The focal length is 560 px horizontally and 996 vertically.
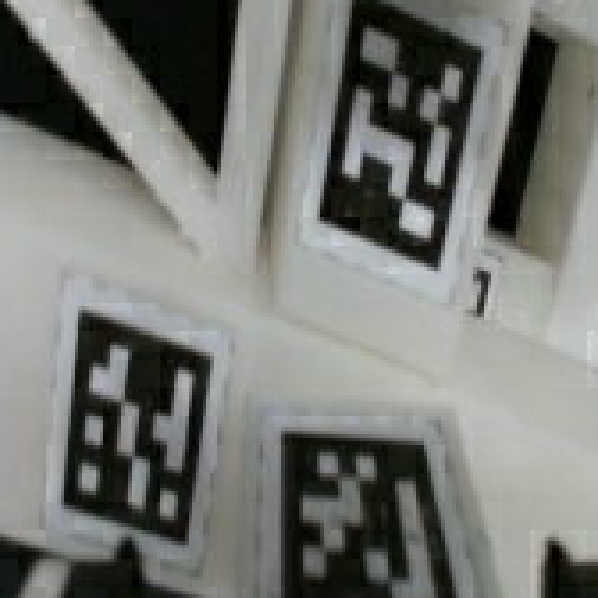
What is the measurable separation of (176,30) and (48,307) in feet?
0.322

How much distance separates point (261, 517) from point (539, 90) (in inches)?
6.23

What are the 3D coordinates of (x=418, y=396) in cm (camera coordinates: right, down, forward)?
(2.0, 0.9, 9.4)

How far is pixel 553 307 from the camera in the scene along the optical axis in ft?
0.574

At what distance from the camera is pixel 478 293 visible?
172mm

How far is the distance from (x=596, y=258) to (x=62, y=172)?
0.152 meters

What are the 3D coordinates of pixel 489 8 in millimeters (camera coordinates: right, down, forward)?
(28, -24, 83)

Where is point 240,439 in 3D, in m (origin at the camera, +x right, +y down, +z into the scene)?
(-0.010, 0.013, 0.094)

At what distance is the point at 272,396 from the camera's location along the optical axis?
92 millimetres

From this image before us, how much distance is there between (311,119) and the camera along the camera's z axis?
8.5 cm

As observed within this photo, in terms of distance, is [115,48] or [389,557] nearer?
[389,557]

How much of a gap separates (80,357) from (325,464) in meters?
0.041

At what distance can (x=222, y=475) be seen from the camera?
0.310ft

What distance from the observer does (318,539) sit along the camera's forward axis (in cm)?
6.8

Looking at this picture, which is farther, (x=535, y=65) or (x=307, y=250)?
(x=535, y=65)

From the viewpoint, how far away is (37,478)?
0.301 feet

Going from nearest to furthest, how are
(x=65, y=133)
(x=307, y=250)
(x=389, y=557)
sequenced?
(x=389, y=557) < (x=307, y=250) < (x=65, y=133)

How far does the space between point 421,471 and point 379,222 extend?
24 mm

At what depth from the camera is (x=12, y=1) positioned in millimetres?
86

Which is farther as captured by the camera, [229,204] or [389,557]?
[229,204]

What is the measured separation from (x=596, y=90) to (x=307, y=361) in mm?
123

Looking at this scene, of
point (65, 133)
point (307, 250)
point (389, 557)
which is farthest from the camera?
point (65, 133)

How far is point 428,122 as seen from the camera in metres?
0.086
